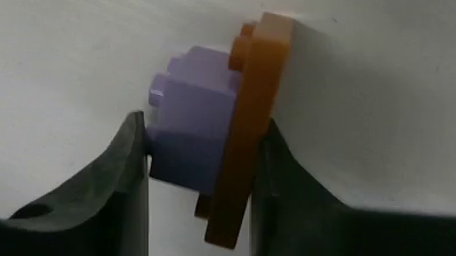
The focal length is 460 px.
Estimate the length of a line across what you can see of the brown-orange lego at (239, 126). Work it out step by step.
Physical size ≈ 6.9 cm
Edge pixels: (208, 241), (270, 13)
Size in pixels = sqrt((270 - 208)^2 + (241 - 13)^2) = 236 px
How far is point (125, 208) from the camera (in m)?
0.105
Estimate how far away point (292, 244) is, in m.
0.078
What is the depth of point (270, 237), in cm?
10.1
